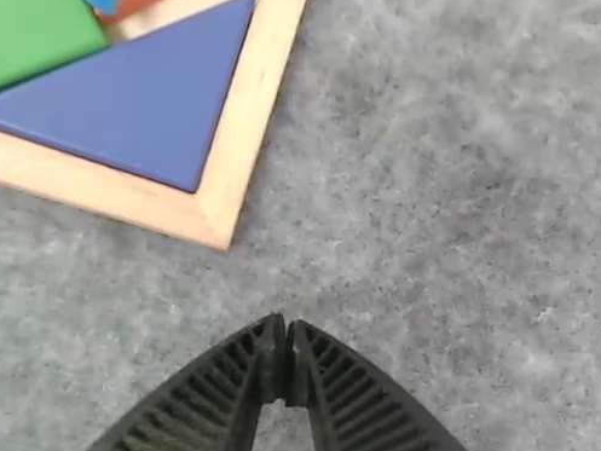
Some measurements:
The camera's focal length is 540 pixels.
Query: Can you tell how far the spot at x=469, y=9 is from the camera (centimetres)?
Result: It's 14.6 cm away.
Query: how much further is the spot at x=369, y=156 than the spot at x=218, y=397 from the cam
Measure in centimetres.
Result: Roughly 3.8 cm.
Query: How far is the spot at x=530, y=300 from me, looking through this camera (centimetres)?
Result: Its depth is about 14.5 cm.
